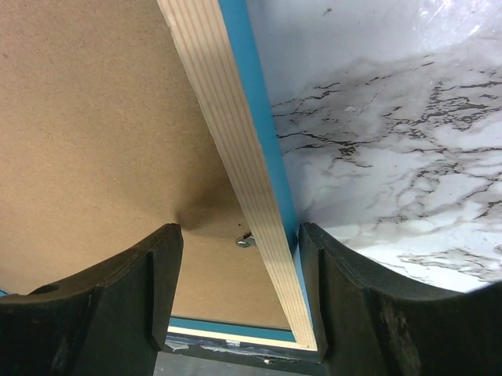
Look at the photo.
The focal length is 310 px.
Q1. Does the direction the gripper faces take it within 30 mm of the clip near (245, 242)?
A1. Yep

